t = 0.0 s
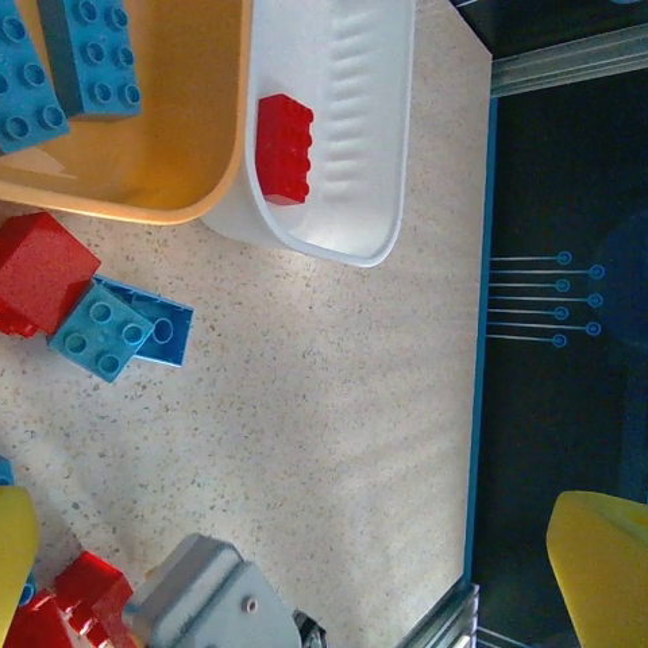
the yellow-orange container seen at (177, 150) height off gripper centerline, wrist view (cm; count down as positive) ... -3.2
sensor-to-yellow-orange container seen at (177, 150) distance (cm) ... 25.5
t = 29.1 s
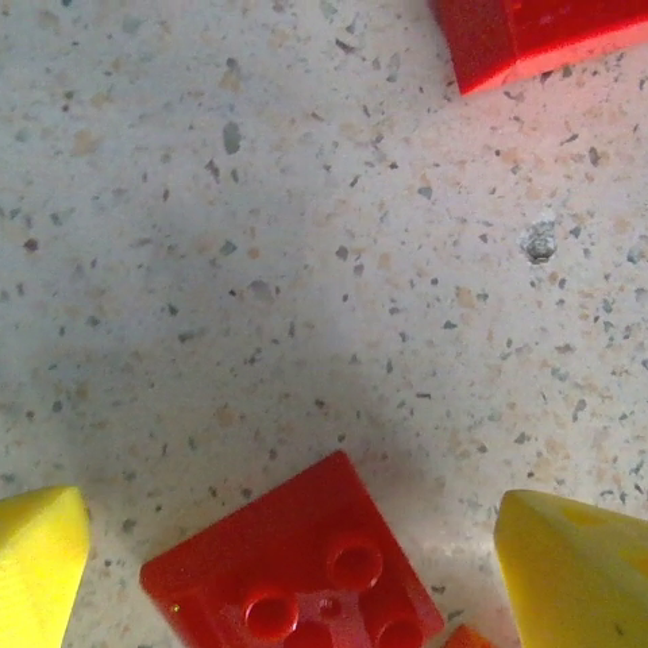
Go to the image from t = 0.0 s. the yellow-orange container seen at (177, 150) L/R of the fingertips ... left
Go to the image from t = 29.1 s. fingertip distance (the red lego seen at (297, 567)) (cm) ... 1.4
